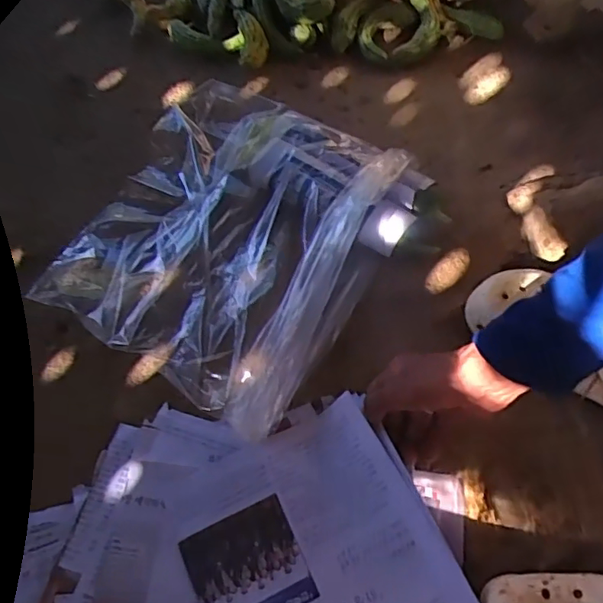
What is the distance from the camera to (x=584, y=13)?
73.6 centimetres

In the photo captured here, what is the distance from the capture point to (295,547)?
0.482 m

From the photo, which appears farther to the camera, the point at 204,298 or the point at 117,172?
the point at 117,172

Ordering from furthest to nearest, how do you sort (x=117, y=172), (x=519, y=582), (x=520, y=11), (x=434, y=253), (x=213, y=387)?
(x=520, y=11) > (x=117, y=172) > (x=434, y=253) > (x=213, y=387) > (x=519, y=582)

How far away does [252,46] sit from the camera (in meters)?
0.760

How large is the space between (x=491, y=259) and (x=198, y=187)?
349mm

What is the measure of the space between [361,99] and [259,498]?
52.1cm

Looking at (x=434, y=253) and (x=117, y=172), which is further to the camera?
(x=117, y=172)

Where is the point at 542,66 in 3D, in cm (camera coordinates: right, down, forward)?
(32.5, -31.8, 76.7)

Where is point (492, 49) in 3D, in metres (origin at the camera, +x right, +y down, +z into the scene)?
(0.265, -0.350, 0.788)

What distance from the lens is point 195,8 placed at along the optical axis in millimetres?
801

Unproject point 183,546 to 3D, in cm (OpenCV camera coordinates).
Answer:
(-10.1, 21.1, 48.7)

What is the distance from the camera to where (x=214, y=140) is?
0.702m

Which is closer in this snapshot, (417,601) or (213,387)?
(417,601)

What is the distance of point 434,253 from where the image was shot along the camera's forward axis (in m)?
0.605

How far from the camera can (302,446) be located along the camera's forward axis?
518 mm

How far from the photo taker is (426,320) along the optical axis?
0.583 m

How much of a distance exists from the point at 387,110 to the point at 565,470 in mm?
476

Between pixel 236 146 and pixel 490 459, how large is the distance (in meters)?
0.445

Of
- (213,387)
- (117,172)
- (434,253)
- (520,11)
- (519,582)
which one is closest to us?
(519,582)

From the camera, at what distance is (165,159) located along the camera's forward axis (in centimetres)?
68.9

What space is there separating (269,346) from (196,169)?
261mm

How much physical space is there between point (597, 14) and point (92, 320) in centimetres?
72.4
